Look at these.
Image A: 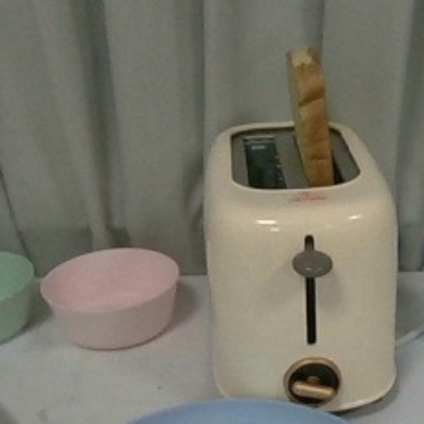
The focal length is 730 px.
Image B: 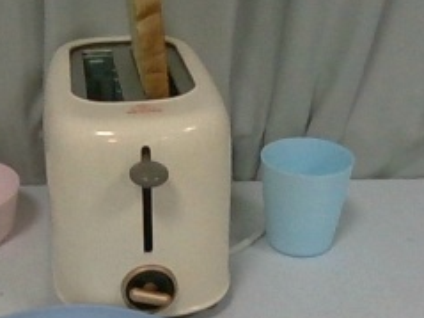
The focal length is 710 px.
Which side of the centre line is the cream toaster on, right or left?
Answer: Left
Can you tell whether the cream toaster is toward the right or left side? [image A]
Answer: Right
